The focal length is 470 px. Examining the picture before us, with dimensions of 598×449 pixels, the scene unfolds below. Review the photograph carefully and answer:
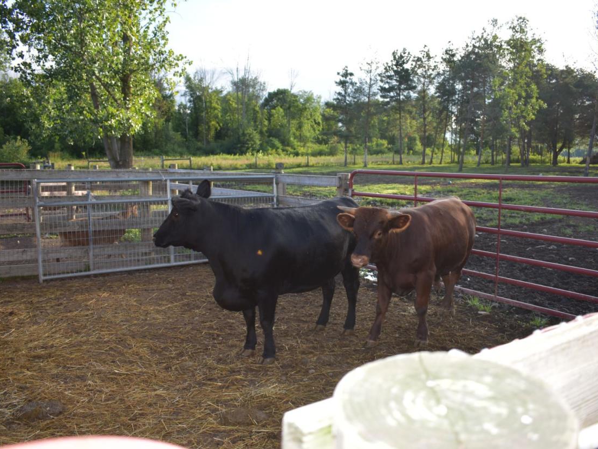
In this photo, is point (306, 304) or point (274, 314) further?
point (306, 304)

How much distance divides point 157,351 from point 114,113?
9.29 m

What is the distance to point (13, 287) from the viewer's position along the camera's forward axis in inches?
276

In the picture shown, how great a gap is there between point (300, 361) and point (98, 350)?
2015 mm

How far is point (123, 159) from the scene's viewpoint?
15670mm

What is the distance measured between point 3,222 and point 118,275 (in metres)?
3.93

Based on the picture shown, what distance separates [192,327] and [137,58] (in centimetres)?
966

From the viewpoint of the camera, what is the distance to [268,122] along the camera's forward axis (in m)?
73.5

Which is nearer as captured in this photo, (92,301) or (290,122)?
(92,301)

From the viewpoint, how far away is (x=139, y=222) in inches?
316

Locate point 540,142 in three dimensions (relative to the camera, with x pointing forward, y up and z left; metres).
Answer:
(51.62, 9.01, -26.56)

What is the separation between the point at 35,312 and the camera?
587 cm

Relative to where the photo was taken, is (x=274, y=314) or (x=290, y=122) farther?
(x=290, y=122)

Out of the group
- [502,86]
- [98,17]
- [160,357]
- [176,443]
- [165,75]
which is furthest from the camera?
[502,86]

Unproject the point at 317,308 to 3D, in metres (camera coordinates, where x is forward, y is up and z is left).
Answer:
(6.07, -1.08, -0.24)

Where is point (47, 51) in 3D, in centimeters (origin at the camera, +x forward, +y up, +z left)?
(1215, 437, 637)

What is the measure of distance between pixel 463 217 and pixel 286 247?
7.09 ft

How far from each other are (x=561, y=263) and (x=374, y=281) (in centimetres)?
281

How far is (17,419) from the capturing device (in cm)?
348

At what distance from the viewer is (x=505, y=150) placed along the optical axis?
52.9 meters

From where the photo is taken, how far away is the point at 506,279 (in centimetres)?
555

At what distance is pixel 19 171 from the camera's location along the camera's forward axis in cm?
873

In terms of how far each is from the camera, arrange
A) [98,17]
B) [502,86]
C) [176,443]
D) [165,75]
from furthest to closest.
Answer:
[502,86] → [165,75] → [98,17] → [176,443]
